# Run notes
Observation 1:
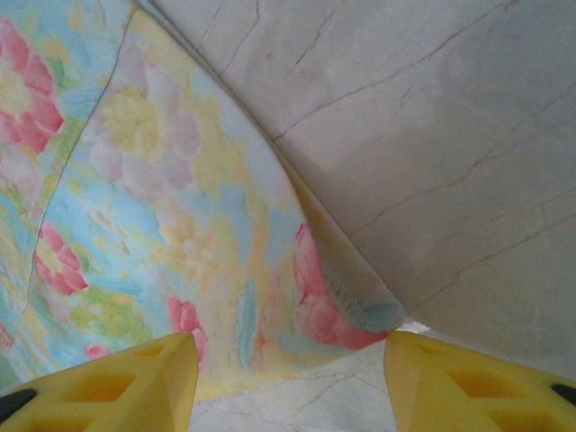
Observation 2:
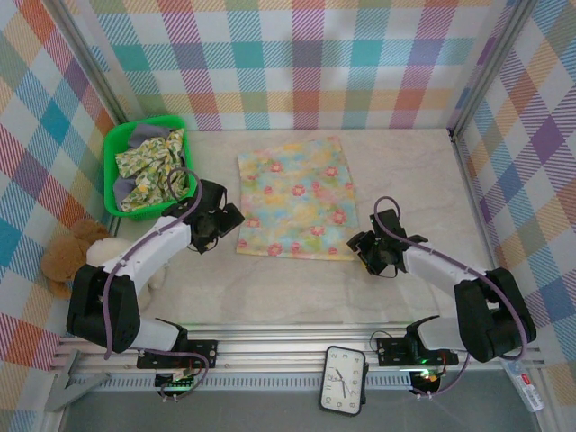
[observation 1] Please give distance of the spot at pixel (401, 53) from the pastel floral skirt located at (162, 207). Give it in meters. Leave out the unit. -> 0.096
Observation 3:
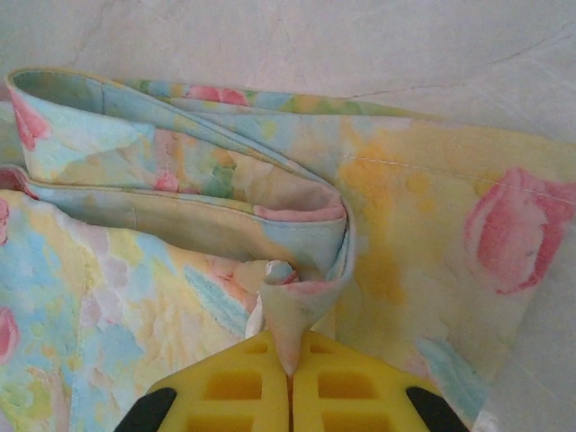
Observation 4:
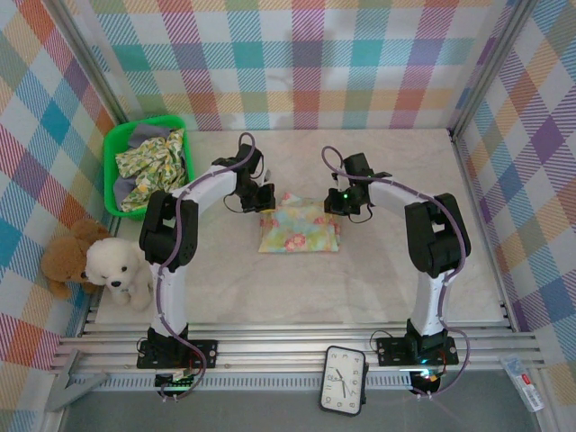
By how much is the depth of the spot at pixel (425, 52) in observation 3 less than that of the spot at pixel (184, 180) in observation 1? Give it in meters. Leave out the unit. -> 0.023
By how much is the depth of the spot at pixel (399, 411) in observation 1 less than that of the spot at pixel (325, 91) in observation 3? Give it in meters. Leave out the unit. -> 0.031
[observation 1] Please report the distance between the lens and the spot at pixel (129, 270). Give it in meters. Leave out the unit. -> 0.158
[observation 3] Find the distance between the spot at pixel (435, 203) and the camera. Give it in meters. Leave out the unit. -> 0.098
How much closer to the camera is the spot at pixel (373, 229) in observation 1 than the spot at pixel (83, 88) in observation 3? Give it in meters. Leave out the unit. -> 0.055
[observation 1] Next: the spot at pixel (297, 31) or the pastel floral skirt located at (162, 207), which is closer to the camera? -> spot at pixel (297, 31)
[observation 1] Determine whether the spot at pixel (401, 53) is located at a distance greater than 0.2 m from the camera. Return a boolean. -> false
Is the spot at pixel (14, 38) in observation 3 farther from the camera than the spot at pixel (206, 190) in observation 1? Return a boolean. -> true
